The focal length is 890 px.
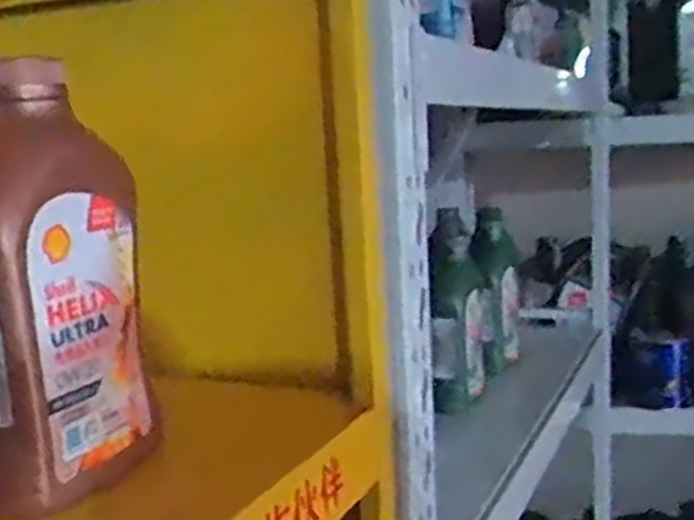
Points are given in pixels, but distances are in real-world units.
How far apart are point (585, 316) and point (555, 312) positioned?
5.8 cm

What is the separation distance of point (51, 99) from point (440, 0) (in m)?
0.572

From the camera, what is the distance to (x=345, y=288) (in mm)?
574

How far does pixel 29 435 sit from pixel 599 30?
142.3cm

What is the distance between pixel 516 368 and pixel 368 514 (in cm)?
82.5

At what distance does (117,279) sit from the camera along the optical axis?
1.555ft

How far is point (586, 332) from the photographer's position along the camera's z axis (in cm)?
167.1

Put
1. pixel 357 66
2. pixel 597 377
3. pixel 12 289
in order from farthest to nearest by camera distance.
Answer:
pixel 597 377
pixel 357 66
pixel 12 289

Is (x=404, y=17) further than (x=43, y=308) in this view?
Yes

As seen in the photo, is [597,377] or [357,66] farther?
[597,377]

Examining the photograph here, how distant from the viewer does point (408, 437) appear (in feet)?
2.022

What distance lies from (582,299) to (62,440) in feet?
5.244

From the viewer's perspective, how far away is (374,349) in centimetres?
57.6

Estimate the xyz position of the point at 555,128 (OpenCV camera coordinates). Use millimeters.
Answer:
(378, -239, 1618)

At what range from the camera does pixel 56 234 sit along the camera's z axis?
1.419 ft

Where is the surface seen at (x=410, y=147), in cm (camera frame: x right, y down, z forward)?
(4.3, -7.6, 60.0)

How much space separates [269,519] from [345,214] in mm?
200

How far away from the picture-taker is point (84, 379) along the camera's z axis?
1.465 feet

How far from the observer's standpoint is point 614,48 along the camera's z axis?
1.654m

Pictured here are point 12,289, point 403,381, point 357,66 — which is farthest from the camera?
point 403,381

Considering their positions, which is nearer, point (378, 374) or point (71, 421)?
point (71, 421)

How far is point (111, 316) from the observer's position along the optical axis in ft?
1.534

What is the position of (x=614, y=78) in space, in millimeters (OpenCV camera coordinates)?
(517, -352, 1723)
